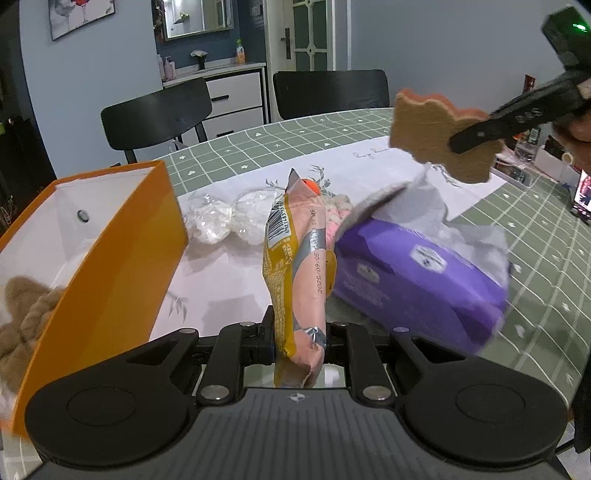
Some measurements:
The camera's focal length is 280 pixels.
proximity winner the pink-and-yellow sealed snack packet vs the spot at (272, 429) = spot at (272, 429)
pixel of the open orange cardboard box = (122, 255)
farther from camera (the spot at (494, 222) vs the spot at (101, 420)) = spot at (494, 222)
distance from the spot at (142, 80) to the spot at (229, 86) (inches) = 25.3
